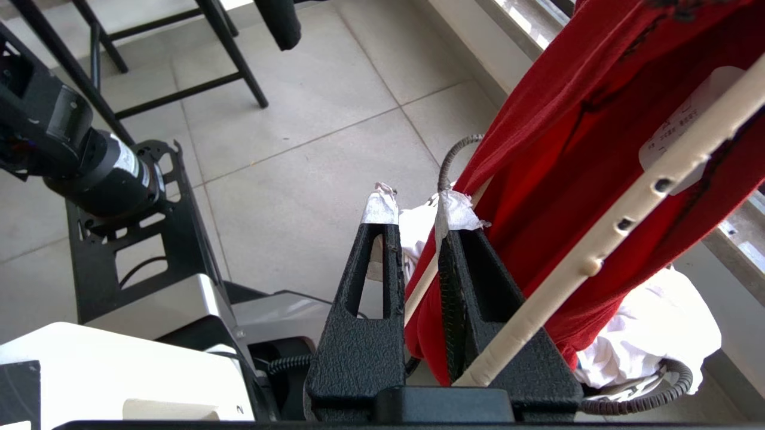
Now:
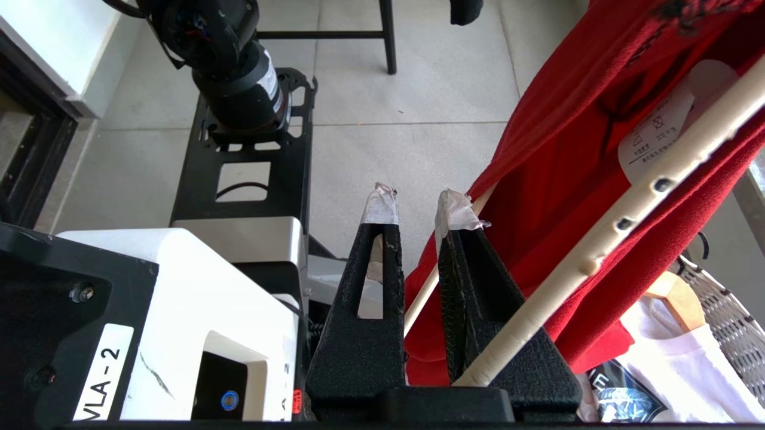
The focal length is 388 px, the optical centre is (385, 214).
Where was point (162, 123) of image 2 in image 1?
[49, 238]
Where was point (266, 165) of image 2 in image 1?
[157, 237]
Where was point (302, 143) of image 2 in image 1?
[185, 205]
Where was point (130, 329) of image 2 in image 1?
[27, 423]
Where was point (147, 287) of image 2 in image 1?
[33, 383]
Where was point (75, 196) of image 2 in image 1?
out of view
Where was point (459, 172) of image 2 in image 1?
[359, 172]
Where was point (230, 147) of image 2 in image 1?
[117, 234]
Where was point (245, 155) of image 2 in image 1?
[133, 236]
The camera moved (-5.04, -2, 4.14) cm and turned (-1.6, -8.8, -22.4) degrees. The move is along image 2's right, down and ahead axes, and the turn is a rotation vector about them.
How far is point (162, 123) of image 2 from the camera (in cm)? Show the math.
Match in image 1: (49, 238)
Lens distortion: small
Without the rotation = (49, 238) rotated by (1.6, 8.8, 22.4) degrees = (156, 120)
Disparity in x = 156 - 162 = -6 px, too small to triangulate
Depth by eye: about 115.7 cm
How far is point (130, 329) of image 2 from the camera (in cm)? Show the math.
Match in image 1: (27, 423)
Lens distortion: small
Without the rotation = (27, 423) rotated by (1.6, 8.8, 22.4) degrees = (85, 264)
Disparity in y = 264 - 329 = -65 px
Pixels from centre = 264 - 214 = 50 px
Depth = (focal length * move down - pixels from centre * move ahead) / disparity = (388 * (-2) - 50 * 4.14) / (-65) = (-776 - 207) / (-65) = -983 / (-65) = 15.1 cm
